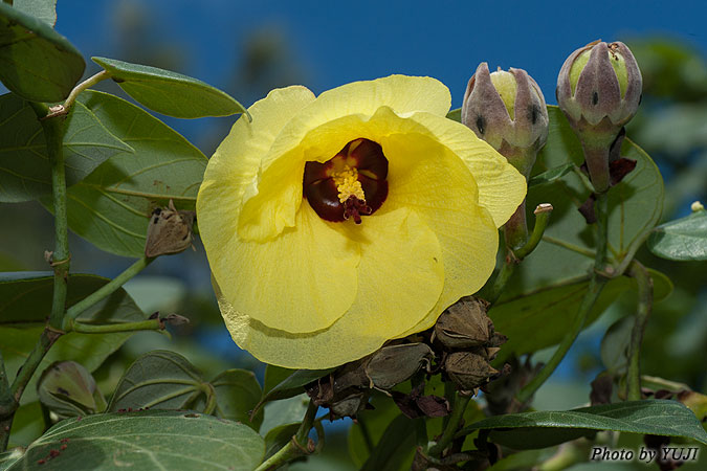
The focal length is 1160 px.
The distance of the point at column 150, row 189 from the yellow flower petal at column 285, row 261 is about 6 cm.
The depth of the point at column 110, row 113 is 32 cm.
distance from the yellow hibiscus flower at column 348, row 217 to the plant stem at column 583, row 306 is roughly 8 cm
Measured from the camera, the yellow flower petal at column 285, row 261 is 29 cm away.
The point at column 150, row 189 appears at a camera distance of 34 cm.
Judging by eye, the plant stem at column 583, row 306 is 33 cm from the camera.
